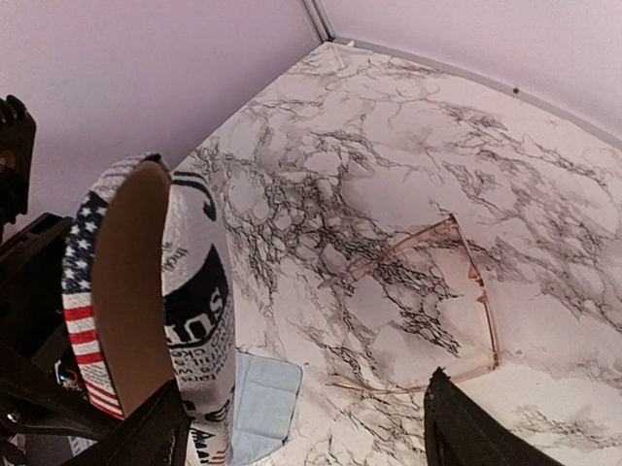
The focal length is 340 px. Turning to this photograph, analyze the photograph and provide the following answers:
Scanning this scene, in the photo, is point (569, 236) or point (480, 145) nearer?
point (569, 236)

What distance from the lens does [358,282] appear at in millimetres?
335

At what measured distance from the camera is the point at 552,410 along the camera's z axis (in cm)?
19.7

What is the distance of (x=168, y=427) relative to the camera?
7.7 cm

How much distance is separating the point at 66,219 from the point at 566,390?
0.380m

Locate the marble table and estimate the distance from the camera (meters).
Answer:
(389, 126), 0.430 meters

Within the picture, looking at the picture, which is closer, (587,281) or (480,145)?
(587,281)

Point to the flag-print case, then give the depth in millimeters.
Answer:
(199, 301), 77 millimeters

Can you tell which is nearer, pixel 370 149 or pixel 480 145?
pixel 480 145

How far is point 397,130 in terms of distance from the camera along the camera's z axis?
422 millimetres

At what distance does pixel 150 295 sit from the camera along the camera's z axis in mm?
89

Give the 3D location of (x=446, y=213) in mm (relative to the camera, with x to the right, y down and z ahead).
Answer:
(152, -19, 334)

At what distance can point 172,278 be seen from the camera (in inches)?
2.94

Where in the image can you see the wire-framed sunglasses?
[481, 296]

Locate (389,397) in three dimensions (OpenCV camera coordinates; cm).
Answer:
(7.6, 14.7, 26.5)

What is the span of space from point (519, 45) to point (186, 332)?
1.602 feet

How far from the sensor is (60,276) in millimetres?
142

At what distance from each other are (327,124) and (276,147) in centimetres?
8.4

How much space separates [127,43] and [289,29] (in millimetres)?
337

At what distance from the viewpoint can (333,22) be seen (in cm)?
62.5
